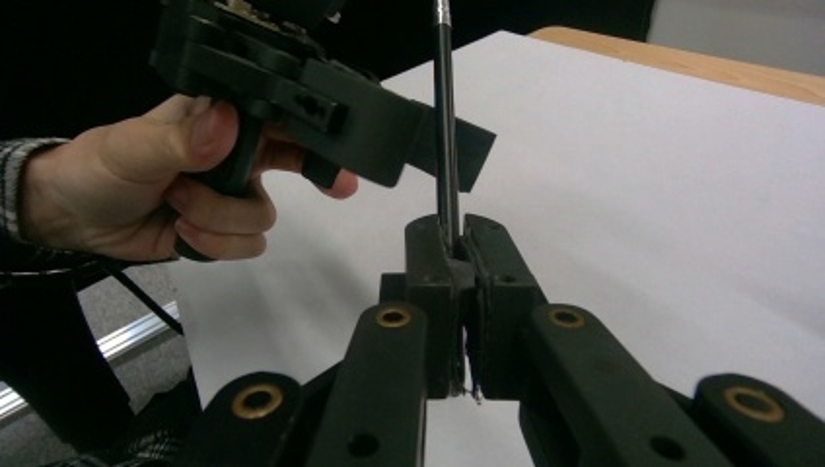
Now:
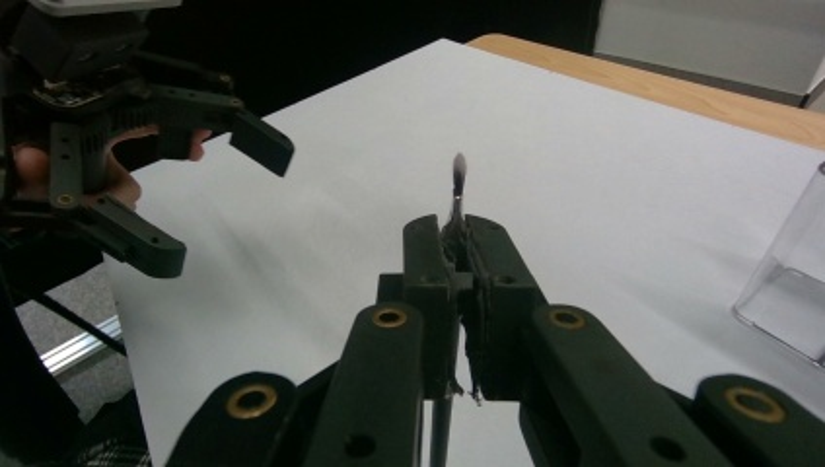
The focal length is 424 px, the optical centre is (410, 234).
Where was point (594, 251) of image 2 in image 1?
[700, 250]
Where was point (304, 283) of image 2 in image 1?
[370, 275]
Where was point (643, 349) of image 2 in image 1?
[778, 363]
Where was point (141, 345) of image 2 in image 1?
[199, 336]
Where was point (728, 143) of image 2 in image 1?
out of view
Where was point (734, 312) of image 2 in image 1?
out of view
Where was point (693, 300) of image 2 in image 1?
out of view
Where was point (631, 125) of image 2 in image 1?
[727, 115]
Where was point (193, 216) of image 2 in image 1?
hidden
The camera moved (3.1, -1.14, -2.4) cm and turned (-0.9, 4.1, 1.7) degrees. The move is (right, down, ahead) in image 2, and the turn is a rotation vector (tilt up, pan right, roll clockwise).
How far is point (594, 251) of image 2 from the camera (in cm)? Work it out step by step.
Match in image 1: (700, 250)
Lens distortion: small
With the camera's turn undone = (700, 250) rotated by (0.9, -4.1, -1.7) degrees = (658, 235)
Disparity in x = 658 - 594 = 64 px
Pixels from centre = 658 - 410 = 248 px
Depth = (focal length · move right - pixels from centre · move ahead) / disparity = (424 · 3.1 - 248 · (-2.4)) / 64 = (1314.4 - (-595.2)) / 64 = 1909.6 / 64 = 29.8 cm
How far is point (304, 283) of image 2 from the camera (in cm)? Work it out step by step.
Match in image 1: (370, 275)
Lens distortion: small
With the camera's turn undone = (370, 275) rotated by (0.9, -4.1, -1.7) degrees = (340, 270)
Disparity in x = 340 - 304 = 36 px
Pixels from centre = 340 - 410 = -70 px
Depth = (focal length · move right - pixels from centre · move ahead) / disparity = (424 · 3.1 - (-70) · (-2.4)) / 36 = (1314.4 - 168) / 36 = 1146.4 / 36 = 31.8 cm
